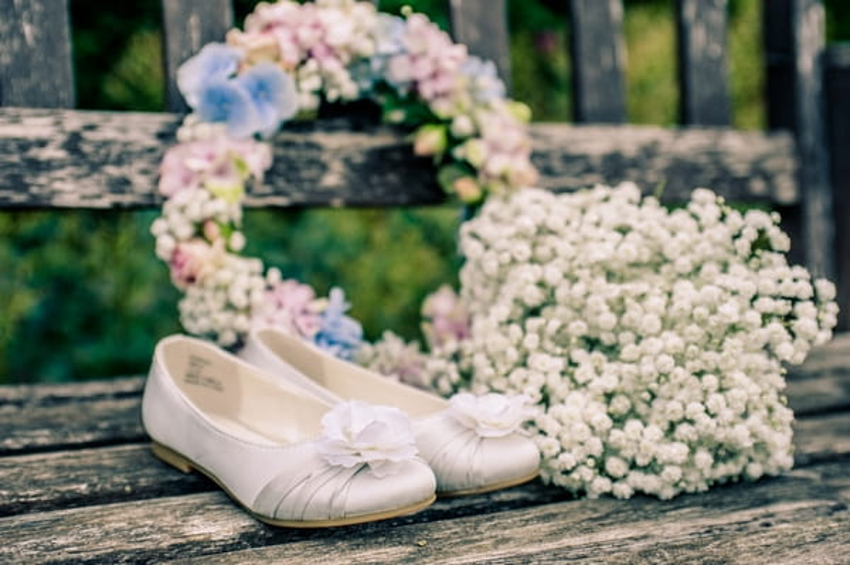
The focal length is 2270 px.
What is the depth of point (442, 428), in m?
1.40
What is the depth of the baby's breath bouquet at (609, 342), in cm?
144.4
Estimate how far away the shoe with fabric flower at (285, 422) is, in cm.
135.5
